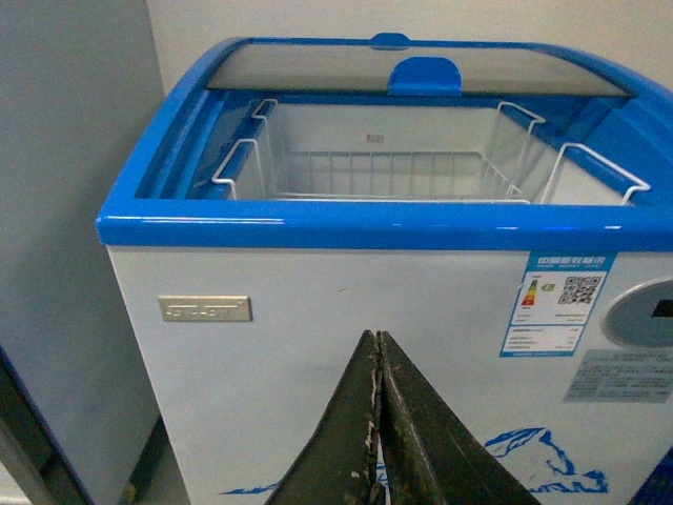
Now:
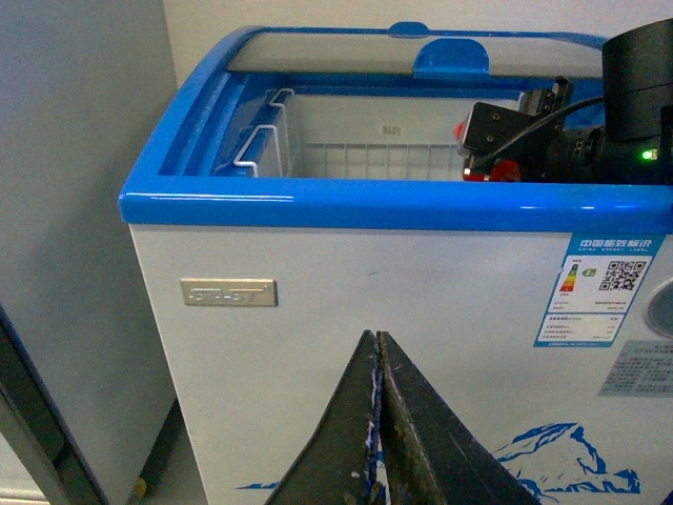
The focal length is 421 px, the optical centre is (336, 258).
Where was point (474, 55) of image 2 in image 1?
[447, 72]
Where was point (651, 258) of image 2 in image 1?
[605, 273]
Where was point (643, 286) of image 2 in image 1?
[599, 299]
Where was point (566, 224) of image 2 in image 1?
[524, 243]
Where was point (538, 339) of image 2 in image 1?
[503, 349]
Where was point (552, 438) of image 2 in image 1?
[522, 442]
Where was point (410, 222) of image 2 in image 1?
[377, 242]
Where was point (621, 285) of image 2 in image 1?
[579, 299]
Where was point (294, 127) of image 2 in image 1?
[278, 137]
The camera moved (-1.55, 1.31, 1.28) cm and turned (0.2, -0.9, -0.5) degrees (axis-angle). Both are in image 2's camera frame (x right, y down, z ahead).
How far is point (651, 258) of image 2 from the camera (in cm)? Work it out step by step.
Same point in image 1: (605, 273)
Lens distortion: small
Corrected for the turn = (605, 273) rotated by (-0.2, 0.9, 0.5) degrees = (614, 277)
Disparity in x = 614 - 651 = -37 px
Pixels from centre = 614 - 336 = 278 px
Depth = (focal length × move right - pixels from centre × move ahead) / disparity = (421 × (-1.55) - 278 × 1.28) / (-37) = (-652.55 - 355.84) / (-37) = -1008.39 / (-37) = 27.3 cm
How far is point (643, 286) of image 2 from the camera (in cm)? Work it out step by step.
Same point in image 1: (599, 299)
Lens distortion: small
Corrected for the turn = (599, 299) rotated by (-0.2, 0.9, 0.5) degrees = (608, 303)
Disparity in x = 608 - 643 = -35 px
Pixels from centre = 608 - 336 = 272 px
Depth = (focal length × move right - pixels from centre × move ahead) / disparity = (421 × (-1.55) - 272 × 1.28) / (-35) = (-652.55 - 348.16) / (-35) = -1000.71 / (-35) = 28.6 cm
